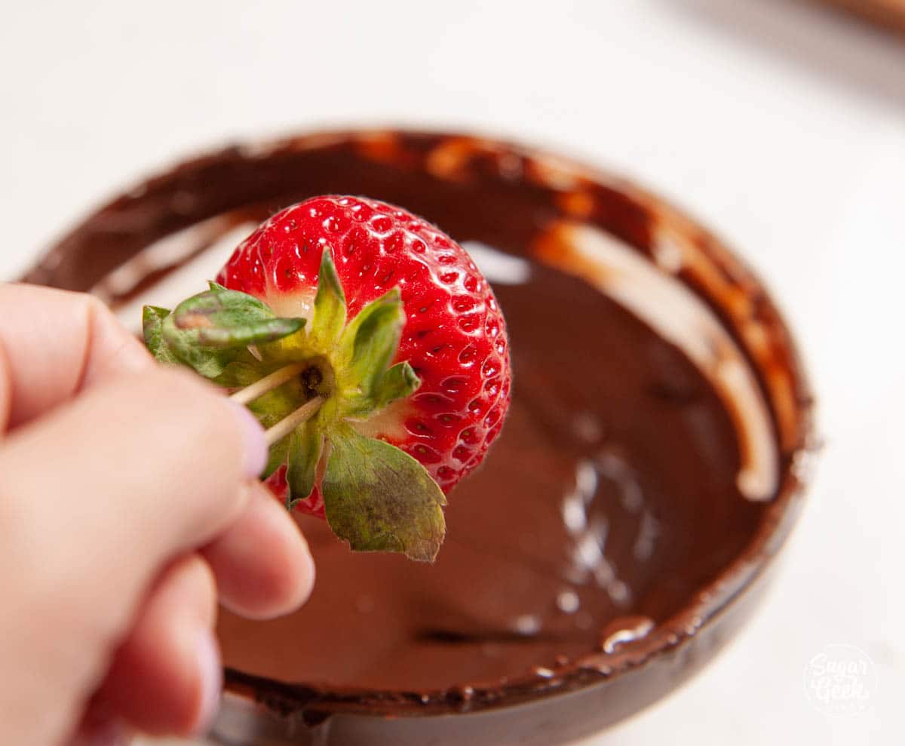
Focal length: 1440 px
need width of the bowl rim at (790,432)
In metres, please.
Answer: ~0.131 meters
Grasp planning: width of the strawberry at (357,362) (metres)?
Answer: ~0.042 meters
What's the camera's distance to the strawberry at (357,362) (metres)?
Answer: ~0.218 meters
